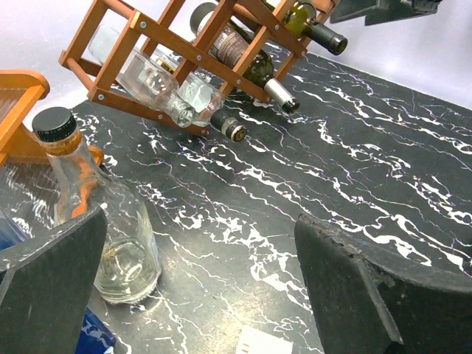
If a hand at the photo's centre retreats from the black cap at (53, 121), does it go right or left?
right
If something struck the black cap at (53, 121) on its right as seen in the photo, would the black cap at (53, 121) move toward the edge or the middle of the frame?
the edge
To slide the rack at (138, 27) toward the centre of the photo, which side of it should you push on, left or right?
left
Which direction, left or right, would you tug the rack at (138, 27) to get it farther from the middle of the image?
left
